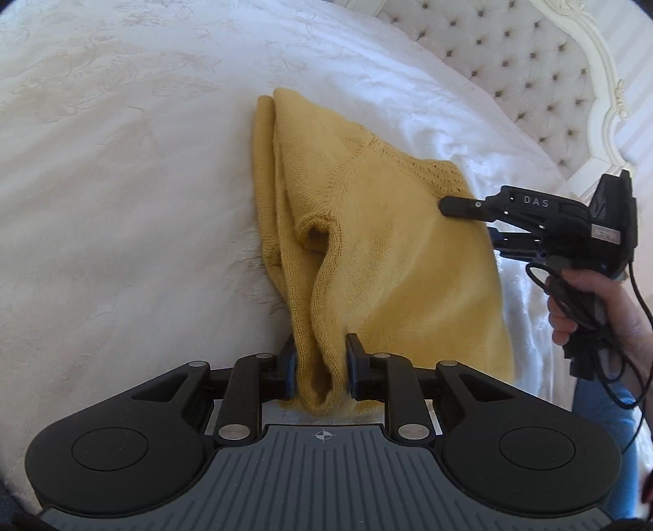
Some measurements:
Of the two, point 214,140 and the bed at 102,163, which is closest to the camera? The bed at 102,163, I think.
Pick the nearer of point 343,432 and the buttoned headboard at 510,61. Closer: point 343,432
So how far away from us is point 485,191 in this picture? Its depth is about 0.422 meters.
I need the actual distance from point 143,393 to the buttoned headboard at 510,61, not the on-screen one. 1.643 meters or so.
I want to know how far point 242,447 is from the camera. It's 0.054 meters away.
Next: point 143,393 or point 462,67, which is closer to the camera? Point 143,393, it seems.
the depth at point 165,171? I'd say 0.156 meters.
